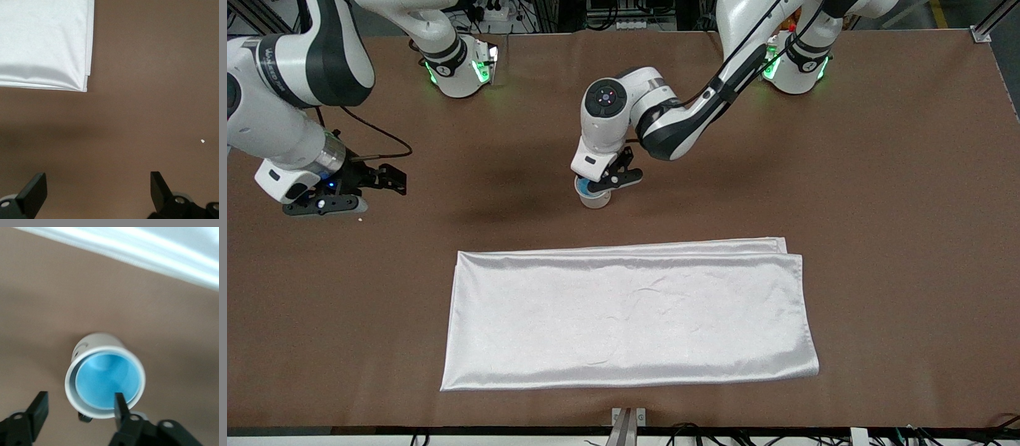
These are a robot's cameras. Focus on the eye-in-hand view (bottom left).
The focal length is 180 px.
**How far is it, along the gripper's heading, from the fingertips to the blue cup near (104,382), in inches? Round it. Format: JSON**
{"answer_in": 3}

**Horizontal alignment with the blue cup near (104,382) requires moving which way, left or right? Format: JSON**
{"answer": "right"}

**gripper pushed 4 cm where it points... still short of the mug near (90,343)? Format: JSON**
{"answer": true}

